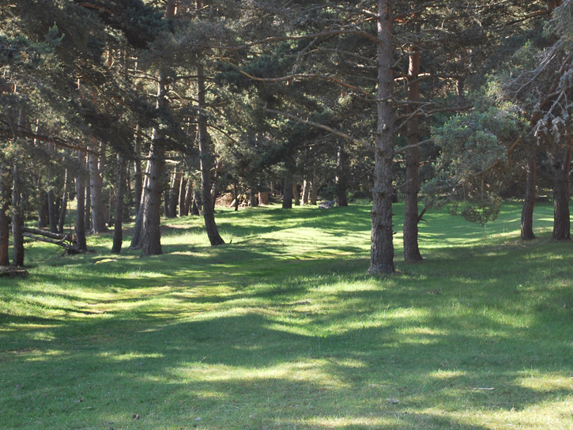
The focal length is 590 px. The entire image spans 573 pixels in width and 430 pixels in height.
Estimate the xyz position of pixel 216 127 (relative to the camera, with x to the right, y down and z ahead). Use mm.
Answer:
(-2742, -3408, 23064)

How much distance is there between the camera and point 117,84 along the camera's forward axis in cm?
1604

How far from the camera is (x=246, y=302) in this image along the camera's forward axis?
13.0 metres

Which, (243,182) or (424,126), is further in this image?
(243,182)

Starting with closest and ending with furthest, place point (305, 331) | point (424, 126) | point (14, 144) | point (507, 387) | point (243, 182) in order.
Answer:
point (507, 387) → point (305, 331) → point (14, 144) → point (424, 126) → point (243, 182)

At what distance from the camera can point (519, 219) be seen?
111ft

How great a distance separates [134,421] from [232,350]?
3.49 metres

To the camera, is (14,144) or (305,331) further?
(14,144)

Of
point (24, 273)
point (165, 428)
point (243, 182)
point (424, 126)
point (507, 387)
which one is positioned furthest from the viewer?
point (243, 182)

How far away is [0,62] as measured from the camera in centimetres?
920

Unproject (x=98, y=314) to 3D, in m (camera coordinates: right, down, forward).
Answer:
(-3.95, 2.08, 12.60)

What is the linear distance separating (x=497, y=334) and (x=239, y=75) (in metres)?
11.5

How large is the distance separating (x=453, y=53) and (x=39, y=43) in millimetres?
11792

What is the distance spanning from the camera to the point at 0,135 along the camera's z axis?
13.7m

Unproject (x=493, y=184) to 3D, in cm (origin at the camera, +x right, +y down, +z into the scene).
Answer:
(443, -65, 1266)

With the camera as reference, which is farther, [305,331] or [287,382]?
[305,331]

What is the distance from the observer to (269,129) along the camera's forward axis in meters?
21.0

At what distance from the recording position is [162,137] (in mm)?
18404

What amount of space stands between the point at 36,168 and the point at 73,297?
3.35 m

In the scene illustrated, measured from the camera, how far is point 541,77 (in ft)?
36.2

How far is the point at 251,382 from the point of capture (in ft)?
23.1

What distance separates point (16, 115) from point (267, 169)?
875 cm

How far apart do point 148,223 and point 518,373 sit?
1750cm
